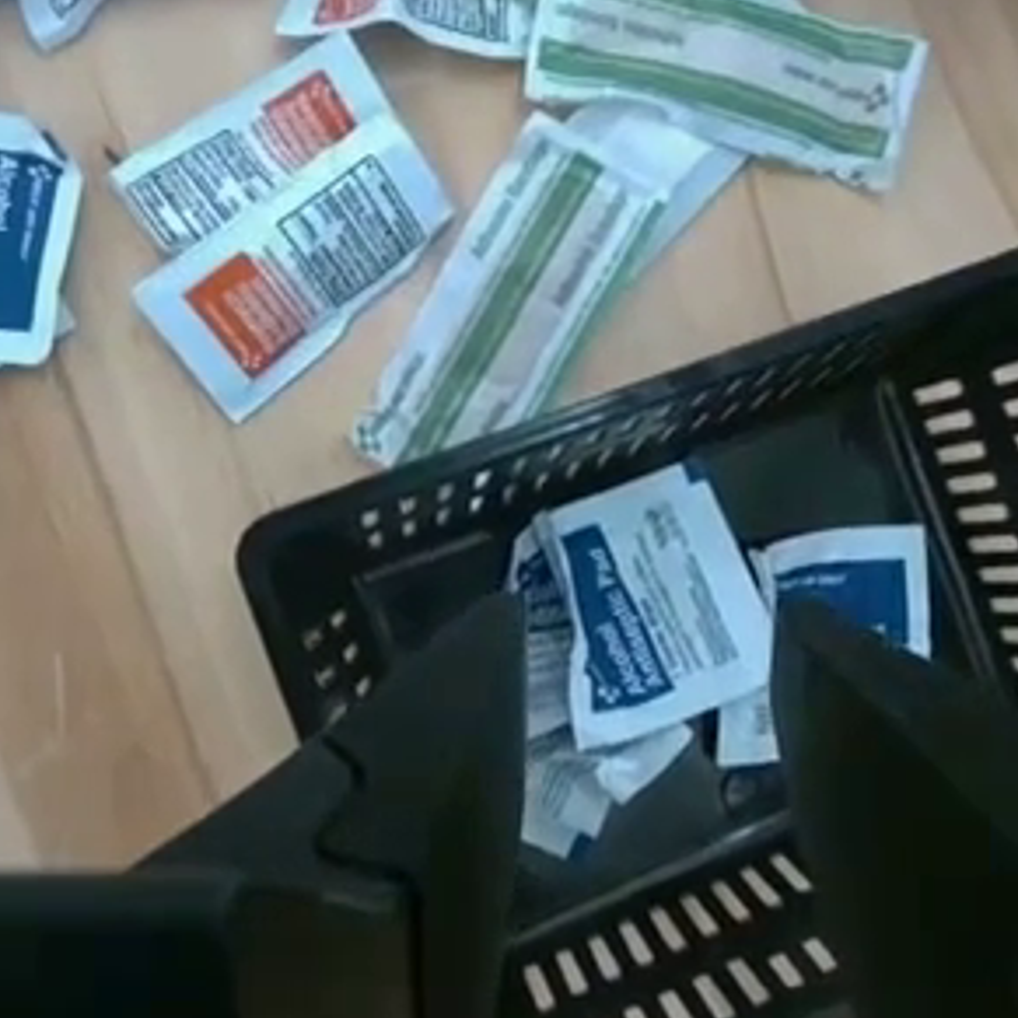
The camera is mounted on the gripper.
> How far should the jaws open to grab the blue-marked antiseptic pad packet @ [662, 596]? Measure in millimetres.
38
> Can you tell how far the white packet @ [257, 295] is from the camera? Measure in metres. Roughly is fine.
0.23
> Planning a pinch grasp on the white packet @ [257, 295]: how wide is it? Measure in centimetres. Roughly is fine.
3
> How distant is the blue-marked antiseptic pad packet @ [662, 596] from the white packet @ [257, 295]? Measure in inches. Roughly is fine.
4
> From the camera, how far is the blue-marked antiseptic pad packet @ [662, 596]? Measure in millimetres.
229
